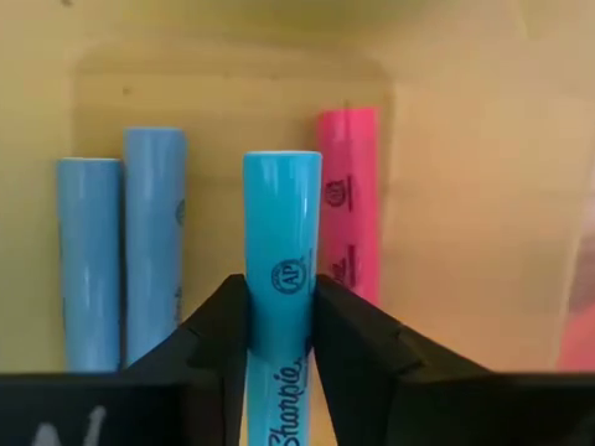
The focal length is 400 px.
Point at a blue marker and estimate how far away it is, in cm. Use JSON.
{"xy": [282, 172], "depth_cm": 8.5}
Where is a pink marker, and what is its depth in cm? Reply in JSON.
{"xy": [347, 124], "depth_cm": 11.8}
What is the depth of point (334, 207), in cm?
12.3
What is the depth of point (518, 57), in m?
0.14
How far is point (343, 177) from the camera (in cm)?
12.0
